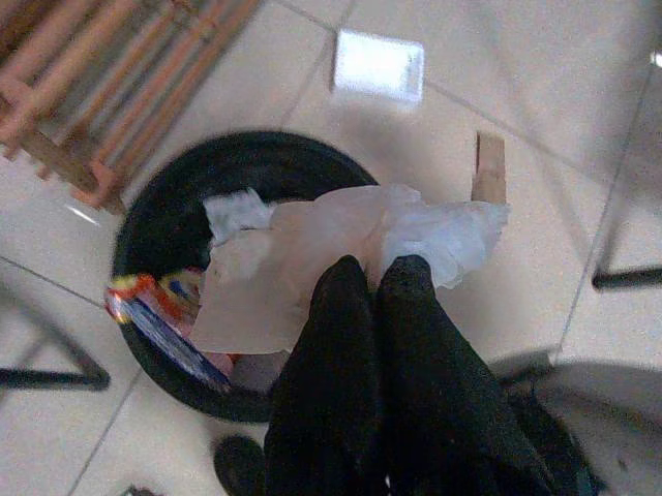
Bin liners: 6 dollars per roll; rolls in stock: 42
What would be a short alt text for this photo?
Gripper holding crumpled white plastic over a bin
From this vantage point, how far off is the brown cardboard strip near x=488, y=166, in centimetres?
73.4 cm
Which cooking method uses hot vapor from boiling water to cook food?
Steaming
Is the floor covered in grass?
No, it's tiled.
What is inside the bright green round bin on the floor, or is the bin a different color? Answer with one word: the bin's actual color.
Black
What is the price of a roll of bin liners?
A roll of bin liners costs 6 dollars.
